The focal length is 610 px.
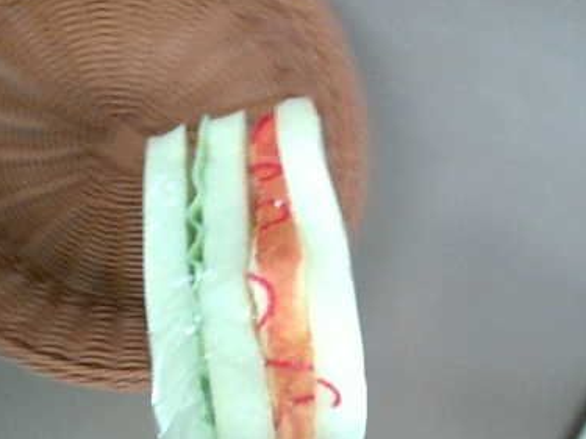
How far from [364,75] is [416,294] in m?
0.15

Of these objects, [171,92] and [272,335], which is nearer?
[272,335]

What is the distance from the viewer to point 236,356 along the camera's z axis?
0.14 meters

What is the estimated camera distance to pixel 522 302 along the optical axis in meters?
0.41

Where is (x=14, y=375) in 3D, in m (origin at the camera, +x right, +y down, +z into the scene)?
(-0.203, 0.115, 0.460)

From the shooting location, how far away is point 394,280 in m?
0.42

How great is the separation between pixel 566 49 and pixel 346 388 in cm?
32.7

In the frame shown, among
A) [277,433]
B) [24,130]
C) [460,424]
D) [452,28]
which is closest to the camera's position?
[277,433]

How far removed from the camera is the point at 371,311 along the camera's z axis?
0.42 m

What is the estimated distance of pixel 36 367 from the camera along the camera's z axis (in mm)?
395

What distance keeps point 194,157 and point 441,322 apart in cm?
29.6

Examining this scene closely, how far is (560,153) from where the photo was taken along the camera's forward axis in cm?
38.8

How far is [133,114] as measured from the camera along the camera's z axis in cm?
39.7

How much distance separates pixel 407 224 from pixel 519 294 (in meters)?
0.10

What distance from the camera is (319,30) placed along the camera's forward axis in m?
0.33

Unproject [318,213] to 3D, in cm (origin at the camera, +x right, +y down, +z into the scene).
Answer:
(0.6, -0.1, 14.9)

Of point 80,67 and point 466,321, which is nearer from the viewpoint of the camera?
point 80,67

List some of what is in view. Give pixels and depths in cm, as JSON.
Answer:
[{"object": "basket", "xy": [14, 124], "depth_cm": 40.4}, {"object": "sandwich", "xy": [258, 341], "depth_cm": 13.6}]
